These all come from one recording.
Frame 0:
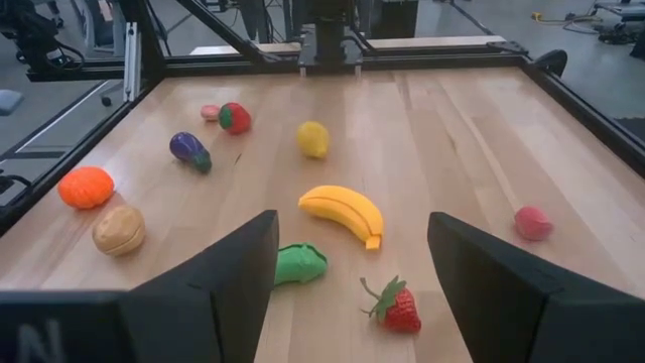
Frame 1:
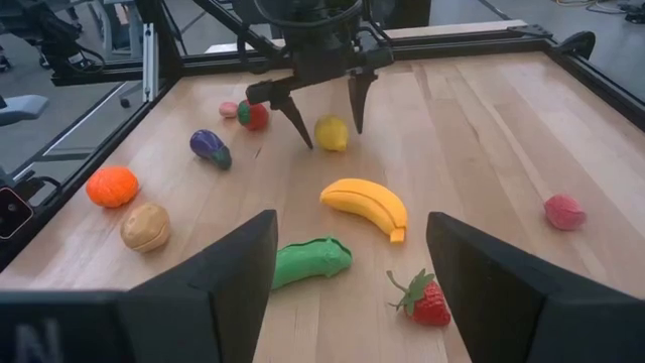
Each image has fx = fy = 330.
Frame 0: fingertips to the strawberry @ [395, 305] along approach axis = 9.6 centimeters
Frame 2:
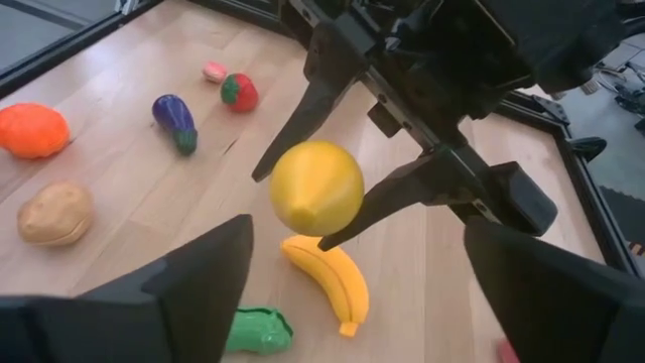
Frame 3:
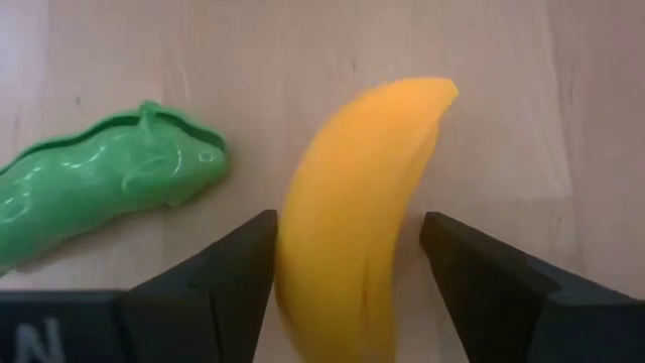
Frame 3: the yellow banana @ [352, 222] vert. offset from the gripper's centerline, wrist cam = 1.4 centimeters up
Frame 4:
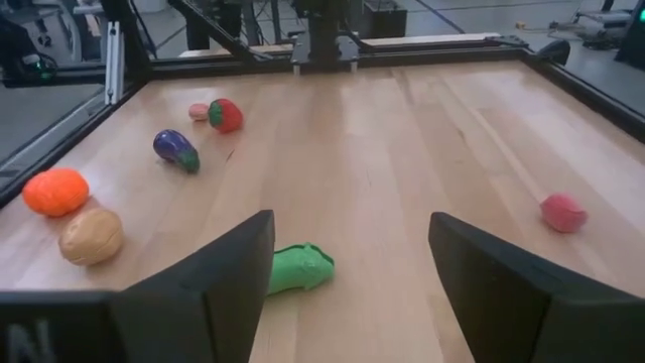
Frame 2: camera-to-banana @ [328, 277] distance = 27.5 centimeters
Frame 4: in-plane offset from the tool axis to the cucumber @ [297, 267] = 2.8 centimeters to the left and 8.8 centimeters down
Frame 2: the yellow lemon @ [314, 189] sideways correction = 1.3 centimeters to the left
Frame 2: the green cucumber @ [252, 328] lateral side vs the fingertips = left
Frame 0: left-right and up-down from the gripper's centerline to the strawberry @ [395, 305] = 4.4 centimeters to the right and 11.5 centimeters down
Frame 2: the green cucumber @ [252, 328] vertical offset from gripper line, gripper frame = 12.5 centimeters down
